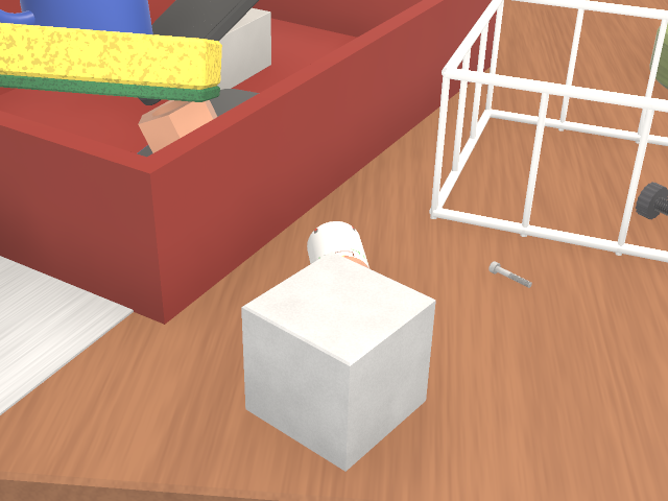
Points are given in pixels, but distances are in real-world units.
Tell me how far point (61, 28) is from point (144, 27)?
12.3 cm

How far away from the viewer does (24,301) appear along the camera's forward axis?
41.7 cm

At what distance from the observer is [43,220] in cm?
41.7

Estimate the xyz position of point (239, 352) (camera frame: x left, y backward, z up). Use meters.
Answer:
(0.040, -0.390, -0.043)

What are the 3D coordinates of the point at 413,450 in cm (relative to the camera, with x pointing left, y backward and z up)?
(-3.0, -34.3, -7.5)

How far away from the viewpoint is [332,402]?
12.61 inches

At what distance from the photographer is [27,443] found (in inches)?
13.49

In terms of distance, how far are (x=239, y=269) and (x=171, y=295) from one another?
0.160 feet

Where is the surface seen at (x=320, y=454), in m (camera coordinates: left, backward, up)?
(0.005, -0.338, -0.075)

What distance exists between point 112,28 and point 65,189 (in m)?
0.172

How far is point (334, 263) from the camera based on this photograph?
357 mm

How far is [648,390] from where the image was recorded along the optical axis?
0.374m

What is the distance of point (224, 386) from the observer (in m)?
0.371

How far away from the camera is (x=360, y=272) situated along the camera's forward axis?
352 millimetres

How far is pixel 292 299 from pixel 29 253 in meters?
0.162

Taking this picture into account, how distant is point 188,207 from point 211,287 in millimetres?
51

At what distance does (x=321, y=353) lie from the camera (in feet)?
1.026
